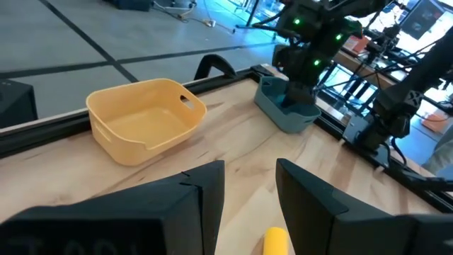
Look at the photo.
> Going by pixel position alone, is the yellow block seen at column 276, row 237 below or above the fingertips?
Below.
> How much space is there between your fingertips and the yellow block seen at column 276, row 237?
207 mm.
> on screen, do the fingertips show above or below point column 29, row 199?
Above.
